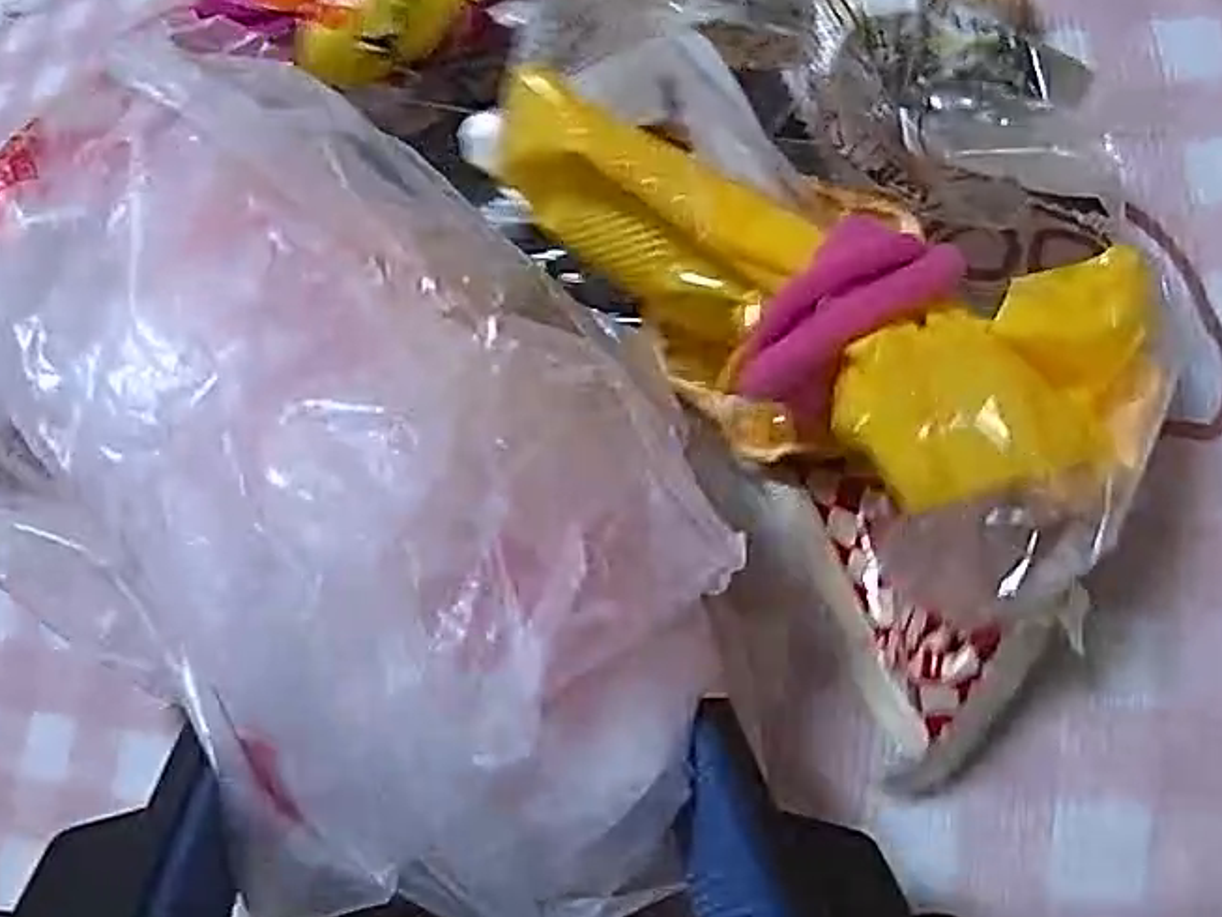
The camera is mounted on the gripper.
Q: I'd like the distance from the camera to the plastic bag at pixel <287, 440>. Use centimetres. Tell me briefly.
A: In camera coordinates, the plastic bag at pixel <287, 440> has a depth of 10.6 cm.
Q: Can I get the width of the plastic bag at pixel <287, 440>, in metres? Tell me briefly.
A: The breadth of the plastic bag at pixel <287, 440> is about 0.059 m.
